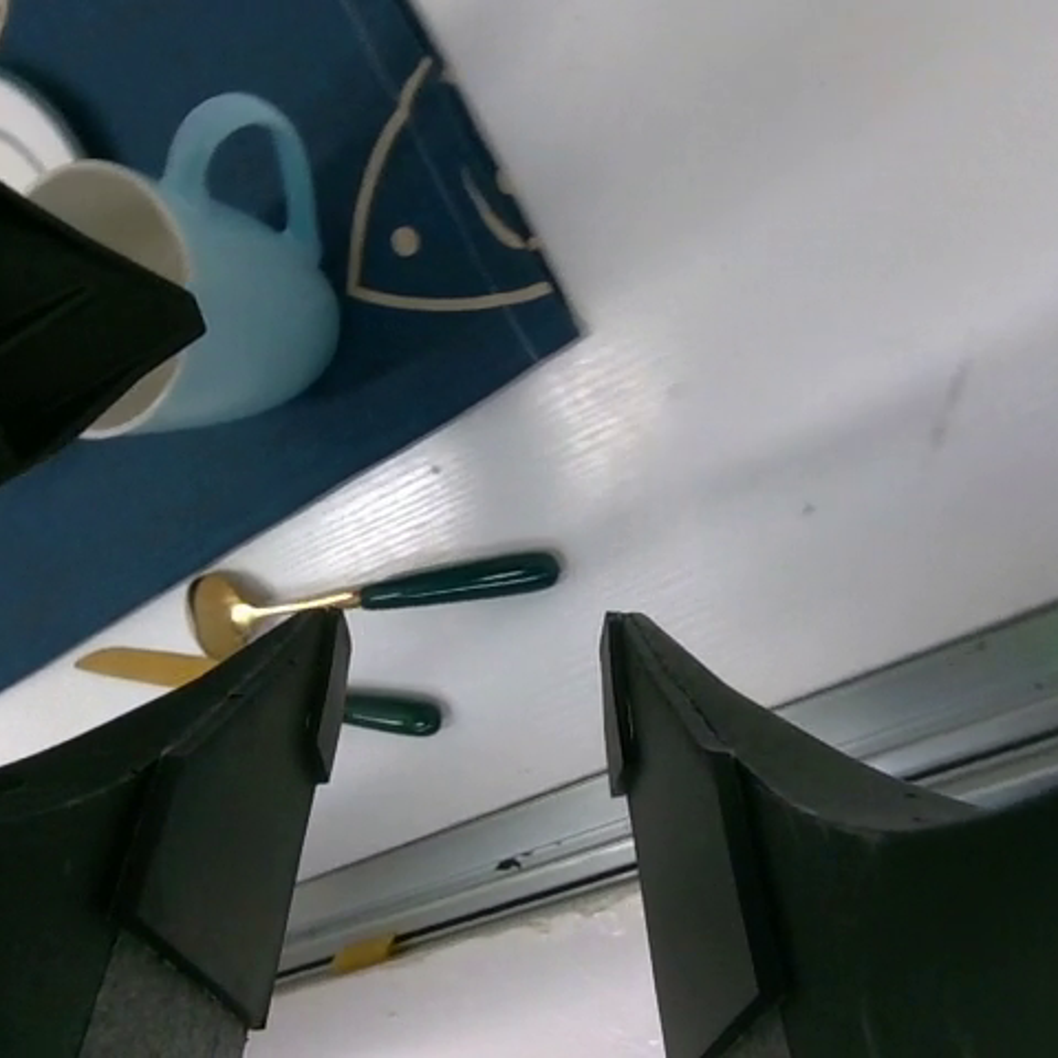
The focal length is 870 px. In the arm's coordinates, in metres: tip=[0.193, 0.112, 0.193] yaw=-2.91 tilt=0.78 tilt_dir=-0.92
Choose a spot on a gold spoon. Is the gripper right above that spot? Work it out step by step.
Gold spoon: pixel (378, 591)
Going straight down, the gripper lands at: (681, 497)
Gap right in the picture ~ -0.118 m
Gap up in the picture ~ -0.042 m
Picture right, in the arm's axes = (cos(yaw), sin(yaw)) = (cos(-2.91), sin(-2.91)) = (-0.973, -0.230)
Picture up, in the arm's axes = (-sin(yaw), cos(yaw)) = (0.230, -0.973)
Move = gap right * picture right + gap up * picture up = -0.118 * (-0.973, -0.230) + (-0.042) * (0.230, -0.973) = (0.105, 0.068) m
New position = tip + move = (0.193, 0.112) + (0.105, 0.068) = (0.298, 0.180) m
Length of the move = sqrt(0.105**2 + 0.068**2) = 0.125 m
Lined up (within 0.02 m)? 0.125 >= 0.02, so no
